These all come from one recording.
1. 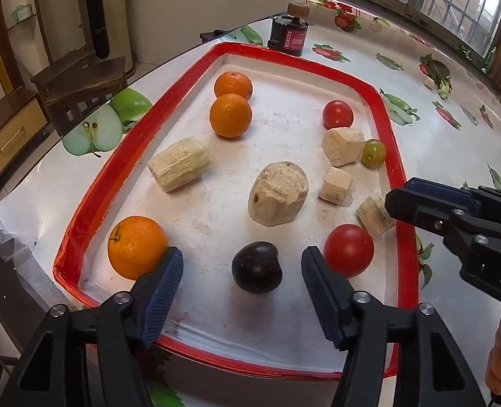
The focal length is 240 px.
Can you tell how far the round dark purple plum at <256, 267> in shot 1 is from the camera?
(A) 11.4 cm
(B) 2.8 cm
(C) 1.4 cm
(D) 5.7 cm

(A)

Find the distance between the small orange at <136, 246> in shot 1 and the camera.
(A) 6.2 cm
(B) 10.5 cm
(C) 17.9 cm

(B)

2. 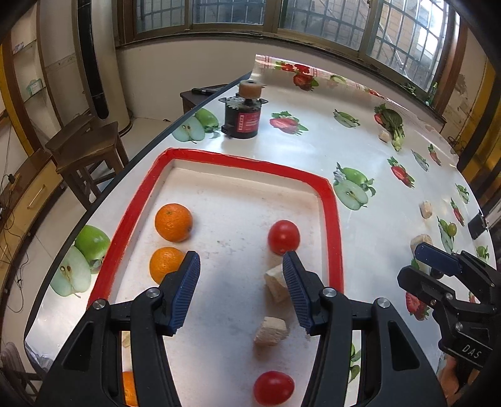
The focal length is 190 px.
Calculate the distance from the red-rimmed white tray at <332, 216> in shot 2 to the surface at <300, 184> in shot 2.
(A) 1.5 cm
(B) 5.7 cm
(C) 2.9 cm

(B)

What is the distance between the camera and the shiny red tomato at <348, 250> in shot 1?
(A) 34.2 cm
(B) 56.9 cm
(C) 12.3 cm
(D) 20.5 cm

(C)

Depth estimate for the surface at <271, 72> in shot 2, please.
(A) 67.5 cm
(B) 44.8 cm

(B)

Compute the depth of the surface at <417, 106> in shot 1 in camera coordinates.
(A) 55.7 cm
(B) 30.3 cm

(B)

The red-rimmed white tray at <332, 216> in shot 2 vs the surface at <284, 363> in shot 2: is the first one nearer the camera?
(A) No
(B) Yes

(A)

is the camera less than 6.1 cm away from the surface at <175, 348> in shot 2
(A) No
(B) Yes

(A)

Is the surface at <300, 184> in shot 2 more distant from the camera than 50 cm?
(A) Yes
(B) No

(B)

